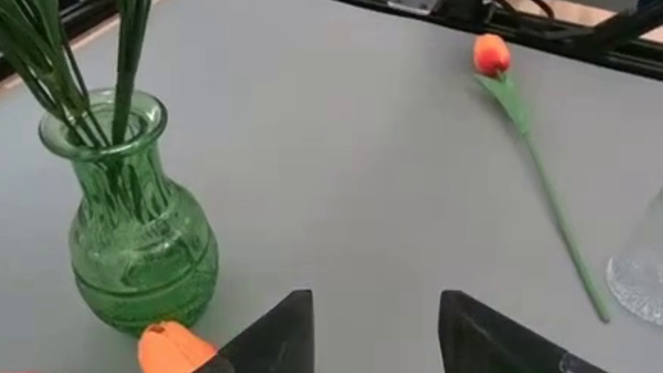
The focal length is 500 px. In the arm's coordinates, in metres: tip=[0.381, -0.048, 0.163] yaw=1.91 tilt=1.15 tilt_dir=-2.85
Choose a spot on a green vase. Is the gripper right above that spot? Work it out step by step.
Green vase: pixel (141, 237)
Spot straight below the gripper: below the picture
Offset right in the picture ≈ -0.090 m
Offset up in the picture ≈ 0.096 m
Picture right, in the arm's axes = (cos(yaw), sin(yaw)) = (cos(1.91), sin(1.91)) = (-0.333, 0.943)
Picture up, in the arm's axes = (-sin(yaw), cos(yaw)) = (-0.943, -0.333)
Move = offset right * picture right + offset up * picture up = -0.090 * (-0.333, 0.943) + 0.096 * (-0.943, -0.333) = (-0.061, -0.117) m
New position = tip + move = (0.381, -0.048) + (-0.061, -0.117) = (0.320, -0.165) m
Length of the move = sqrt((-0.061)^2 + (-0.117)^2) = 0.132 m
Lined up (within 0.02 m)? 0.132 >= 0.02, so no
